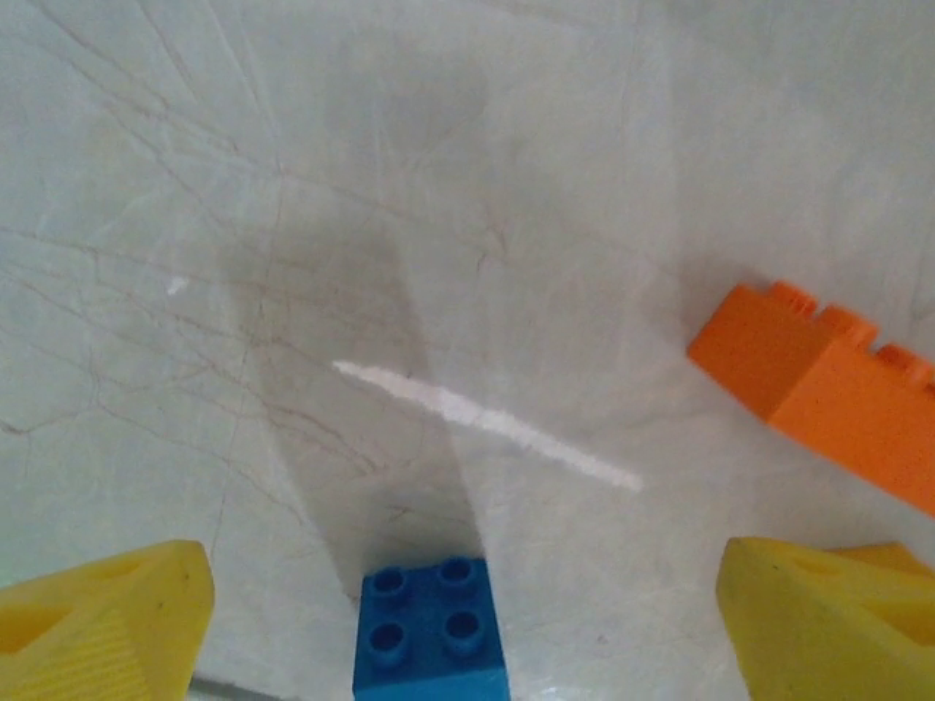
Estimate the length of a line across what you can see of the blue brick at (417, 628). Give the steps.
Real size ~ 3.1 cm
Endpoints: (358, 628), (497, 628)
Apparent size = 497 - 358 = 139 px
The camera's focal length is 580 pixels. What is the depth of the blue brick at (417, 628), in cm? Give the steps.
Distance from the camera = focal length * real size / apparent size = 580 * 3.1 / 139 = 12.9 cm
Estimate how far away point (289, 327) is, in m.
0.12
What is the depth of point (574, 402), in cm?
12.9
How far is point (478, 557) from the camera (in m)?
0.14
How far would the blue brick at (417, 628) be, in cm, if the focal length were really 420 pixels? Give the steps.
Distance from the camera = focal length * real size / apparent size = 420 * 3.1 / 139 = 9.4 cm
